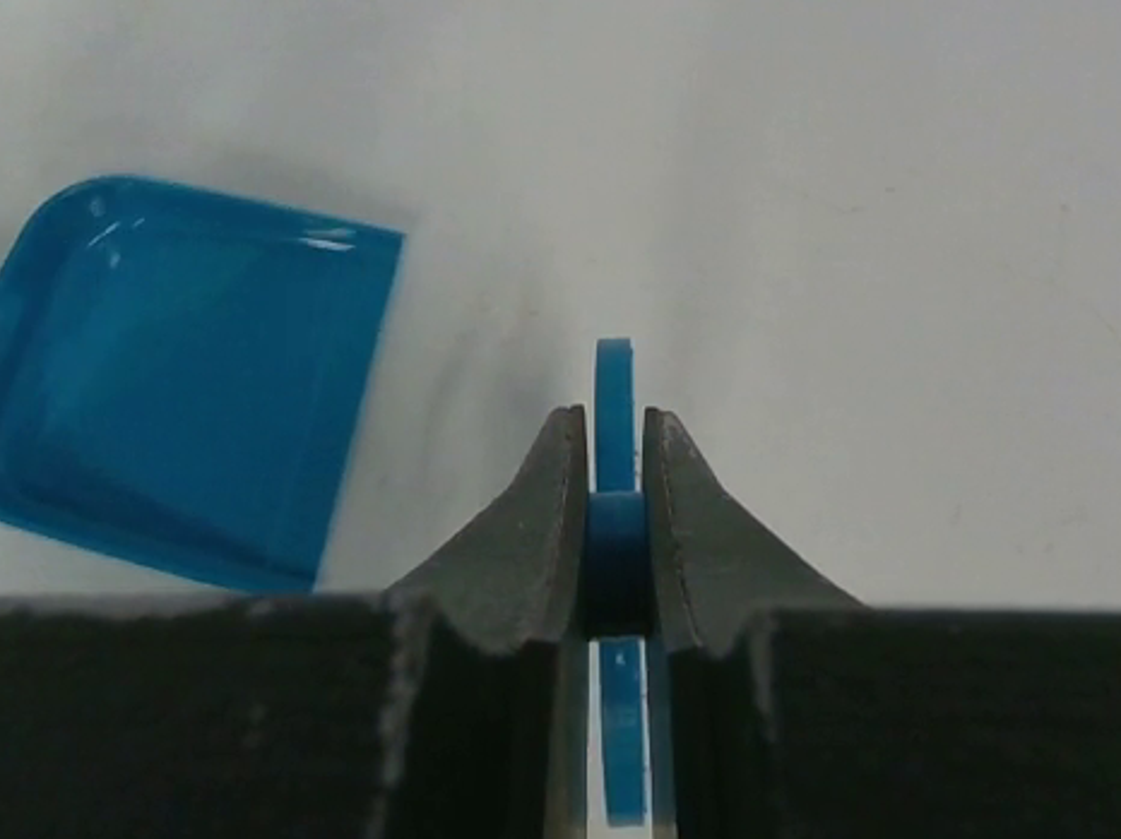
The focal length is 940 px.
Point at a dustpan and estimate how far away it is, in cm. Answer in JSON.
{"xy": [169, 381], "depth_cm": 30.3}
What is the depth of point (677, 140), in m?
0.375
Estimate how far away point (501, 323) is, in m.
0.336
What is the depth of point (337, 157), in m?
0.343
